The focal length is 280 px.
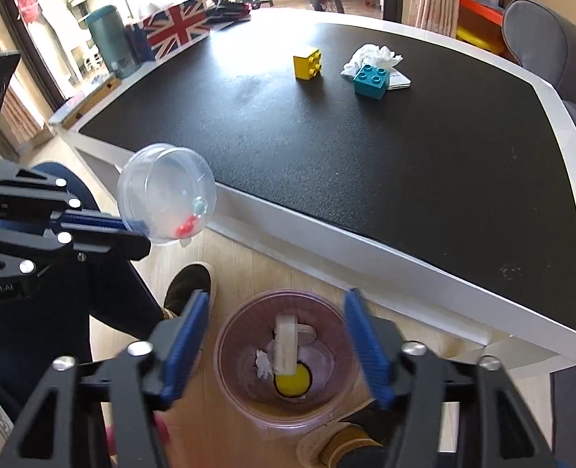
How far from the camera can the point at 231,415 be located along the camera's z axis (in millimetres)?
491

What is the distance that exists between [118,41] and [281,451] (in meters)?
0.859

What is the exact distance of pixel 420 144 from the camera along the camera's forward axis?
8.64 inches

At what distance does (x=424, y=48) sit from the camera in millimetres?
344

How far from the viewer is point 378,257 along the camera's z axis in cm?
18.2

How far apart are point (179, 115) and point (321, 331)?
0.451 metres

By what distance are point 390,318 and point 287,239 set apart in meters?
0.457

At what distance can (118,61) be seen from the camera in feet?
1.198

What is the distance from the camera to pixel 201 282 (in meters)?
0.613

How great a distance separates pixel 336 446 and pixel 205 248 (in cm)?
56.3

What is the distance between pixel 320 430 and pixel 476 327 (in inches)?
13.36

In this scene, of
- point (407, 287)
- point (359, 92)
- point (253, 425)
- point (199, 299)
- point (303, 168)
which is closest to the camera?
point (199, 299)

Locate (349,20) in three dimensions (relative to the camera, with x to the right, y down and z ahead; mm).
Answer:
(132, -436, 432)

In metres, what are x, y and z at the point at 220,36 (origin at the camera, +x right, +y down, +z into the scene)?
(-0.130, -0.391, 0.435)

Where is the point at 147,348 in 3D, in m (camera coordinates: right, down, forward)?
(-0.043, 0.036, 0.072)

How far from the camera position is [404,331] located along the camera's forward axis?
550 millimetres

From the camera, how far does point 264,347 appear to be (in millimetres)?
542

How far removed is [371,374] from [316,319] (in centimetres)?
43.3

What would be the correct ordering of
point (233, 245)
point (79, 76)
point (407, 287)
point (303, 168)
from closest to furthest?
point (407, 287) → point (303, 168) → point (233, 245) → point (79, 76)

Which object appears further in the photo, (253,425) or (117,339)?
(117,339)

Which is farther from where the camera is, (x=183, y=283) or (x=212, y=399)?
(x=183, y=283)

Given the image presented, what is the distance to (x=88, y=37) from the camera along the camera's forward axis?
1.650 m

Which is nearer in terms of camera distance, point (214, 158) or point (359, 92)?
point (214, 158)
